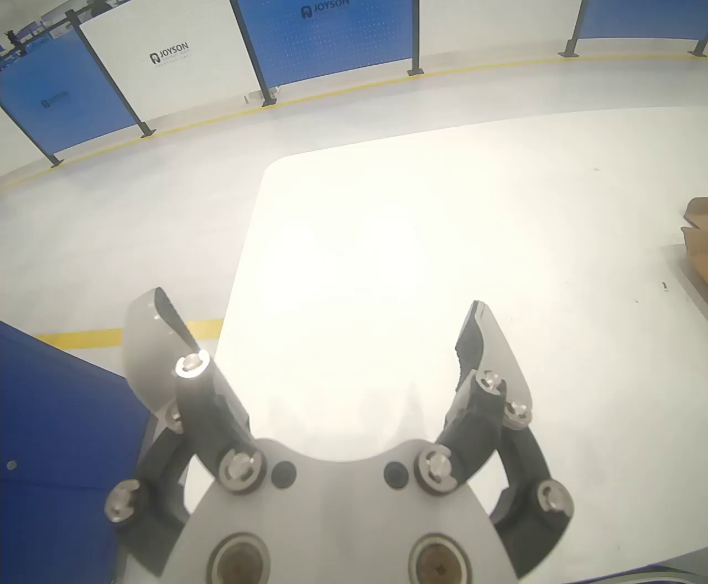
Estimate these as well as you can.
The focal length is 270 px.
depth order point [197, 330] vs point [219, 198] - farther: Point [219, 198].
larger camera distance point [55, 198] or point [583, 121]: Point [55, 198].
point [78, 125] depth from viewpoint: 275 cm.
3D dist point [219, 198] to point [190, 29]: 187 cm.
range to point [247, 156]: 212 cm.
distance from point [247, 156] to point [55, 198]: 217 cm.
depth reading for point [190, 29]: 220 cm.
